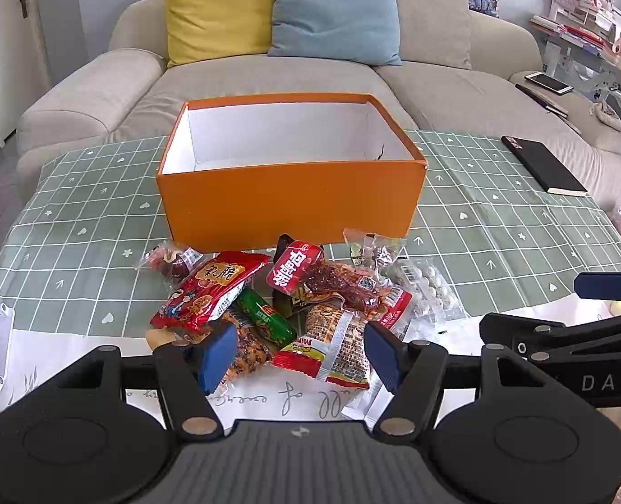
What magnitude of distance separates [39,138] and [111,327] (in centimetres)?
67.6

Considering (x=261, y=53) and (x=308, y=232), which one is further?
(x=261, y=53)

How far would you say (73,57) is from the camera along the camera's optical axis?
1.822 metres

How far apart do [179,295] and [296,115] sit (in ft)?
1.095

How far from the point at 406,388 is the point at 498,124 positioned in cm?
90.2

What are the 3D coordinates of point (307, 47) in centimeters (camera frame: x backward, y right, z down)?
(-95.1, -0.4, -66.2)

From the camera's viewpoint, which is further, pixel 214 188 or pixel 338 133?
pixel 338 133

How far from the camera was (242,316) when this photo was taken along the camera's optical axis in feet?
1.079

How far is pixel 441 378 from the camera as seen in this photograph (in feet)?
0.267

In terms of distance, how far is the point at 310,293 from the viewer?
32.5 cm

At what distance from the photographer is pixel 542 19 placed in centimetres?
110.1

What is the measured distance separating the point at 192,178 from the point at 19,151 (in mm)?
761

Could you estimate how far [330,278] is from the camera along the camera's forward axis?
1.065ft

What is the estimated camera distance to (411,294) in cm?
32.4

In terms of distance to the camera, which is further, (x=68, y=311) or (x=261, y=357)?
(x=68, y=311)

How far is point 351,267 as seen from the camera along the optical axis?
345mm

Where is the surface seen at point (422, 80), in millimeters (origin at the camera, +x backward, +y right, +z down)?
(-902, 348, -527)

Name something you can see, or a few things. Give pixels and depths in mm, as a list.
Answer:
- sofa [298, 65]: 906 mm
- empty orange box [289, 200]: 357 mm
- red packet [208, 288]: 311 mm
- green bar [264, 315]: 317 mm
